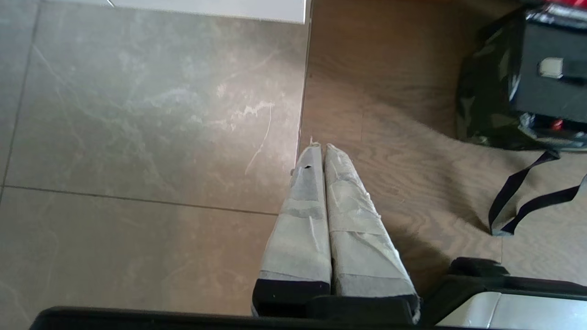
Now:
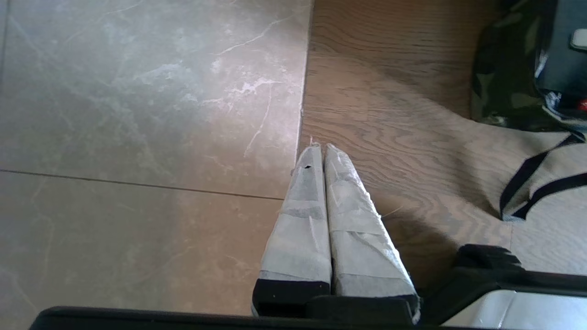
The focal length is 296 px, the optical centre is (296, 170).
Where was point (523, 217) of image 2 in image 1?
[511, 232]
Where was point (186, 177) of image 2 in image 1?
[189, 193]
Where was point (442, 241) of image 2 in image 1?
[435, 255]
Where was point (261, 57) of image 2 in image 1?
[262, 82]
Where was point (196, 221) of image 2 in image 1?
[197, 236]
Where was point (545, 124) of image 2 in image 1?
[523, 143]
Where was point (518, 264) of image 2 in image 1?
[507, 274]
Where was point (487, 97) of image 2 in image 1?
[470, 119]
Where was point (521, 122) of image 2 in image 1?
[502, 141]
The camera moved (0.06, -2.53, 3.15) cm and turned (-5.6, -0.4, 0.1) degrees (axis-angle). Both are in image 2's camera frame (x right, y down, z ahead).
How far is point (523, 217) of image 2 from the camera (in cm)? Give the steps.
Match in image 1: (511, 232)
Lens distortion: small
Corrected for the turn = (511, 232) rotated by (5.6, 0.4, -0.1) degrees = (511, 202)
Shift in y = 202 - 217 = -15 px
Pixels from centre = 202 - 170 = 32 px
Depth = (focal length · move down - pixels from centre · move ahead) / shift = (296 · (-2.53) - 32 · 3.15) / (-15) = (-748.88 - 100.8) / (-15) = -849.68 / (-15) = 56.6 cm
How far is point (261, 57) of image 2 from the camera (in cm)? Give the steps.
Match in image 1: (262, 82)
Lens distortion: small
Corrected for the turn = (262, 82) rotated by (5.6, 0.4, -0.1) degrees = (263, 50)
Shift in y = 50 - 57 = -7 px, too small to triangulate
Estimated depth ≈ 58.6 cm
